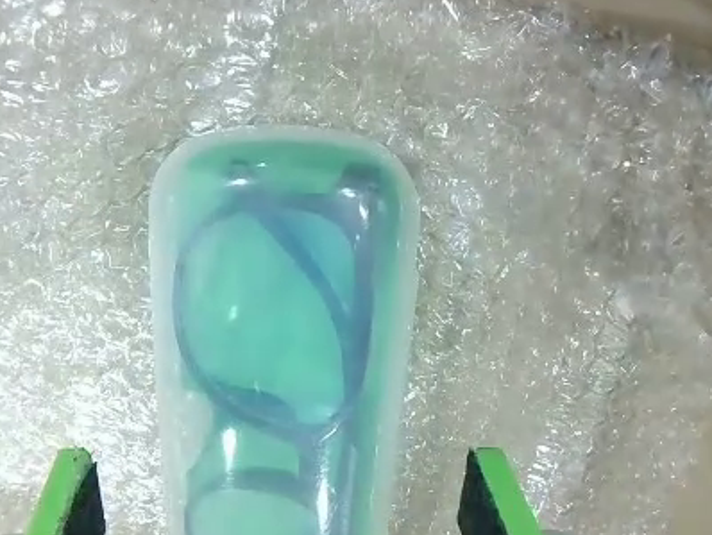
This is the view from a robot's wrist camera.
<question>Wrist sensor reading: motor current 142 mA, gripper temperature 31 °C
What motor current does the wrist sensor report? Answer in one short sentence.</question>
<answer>The motor current is 142 mA.</answer>
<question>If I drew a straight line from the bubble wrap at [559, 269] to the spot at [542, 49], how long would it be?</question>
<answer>Around 59 mm, point to point.</answer>
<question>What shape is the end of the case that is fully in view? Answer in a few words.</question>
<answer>Rounded, with curved corners</answer>
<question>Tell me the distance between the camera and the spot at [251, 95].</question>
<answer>Around 153 mm.</answer>
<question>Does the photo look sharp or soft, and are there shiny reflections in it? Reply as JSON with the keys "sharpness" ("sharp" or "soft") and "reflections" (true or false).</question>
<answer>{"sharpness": "soft", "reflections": true}</answer>
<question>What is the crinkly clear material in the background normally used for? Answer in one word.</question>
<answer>Packaging</answer>
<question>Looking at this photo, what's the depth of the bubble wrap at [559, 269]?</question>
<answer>It's roughly 170 mm from the lens.</answer>
